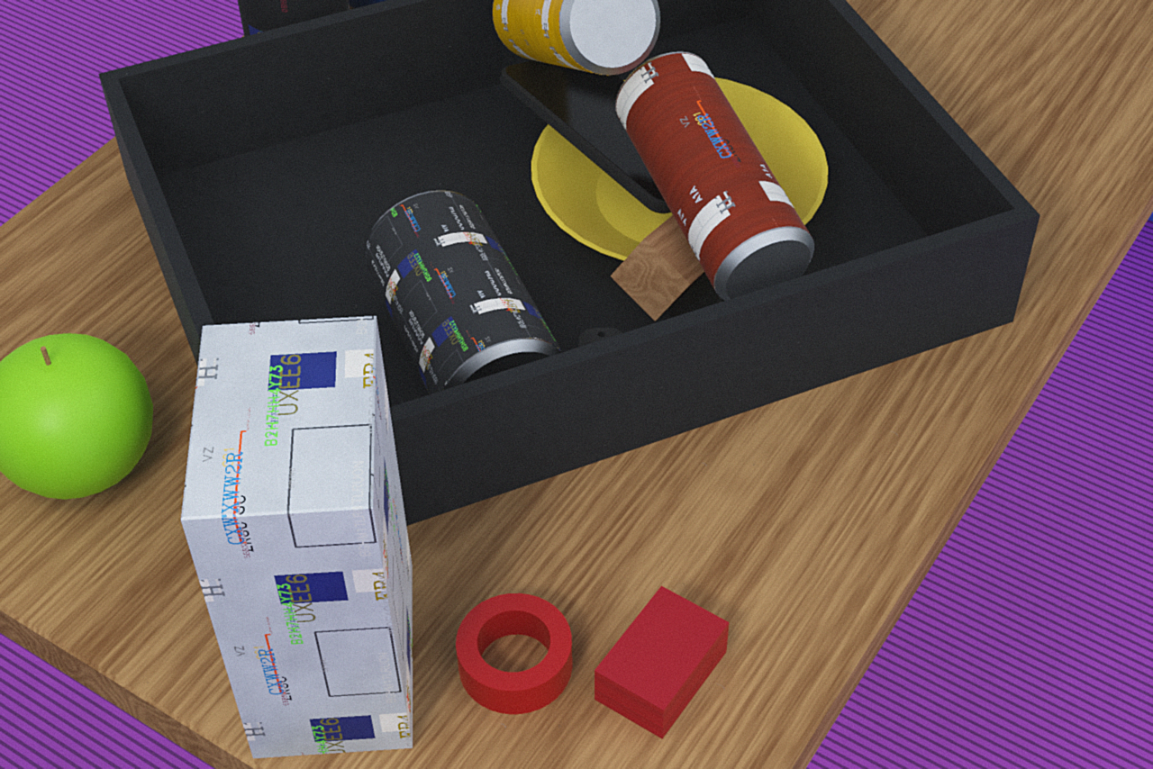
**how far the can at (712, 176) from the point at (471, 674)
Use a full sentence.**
The segment joining the can at (712, 176) and the point at (471, 674) has a length of 269 mm.

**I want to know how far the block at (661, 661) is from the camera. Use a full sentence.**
The block at (661, 661) is at a depth of 726 mm.

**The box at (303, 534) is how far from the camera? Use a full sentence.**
The z-distance from the camera to the box at (303, 534) is 611 mm.

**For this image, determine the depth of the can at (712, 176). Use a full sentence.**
Measured from the camera, the can at (712, 176) is 826 mm away.

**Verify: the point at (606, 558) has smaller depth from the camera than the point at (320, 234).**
Yes

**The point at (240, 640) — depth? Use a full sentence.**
The point at (240, 640) has a depth from the camera of 658 mm.

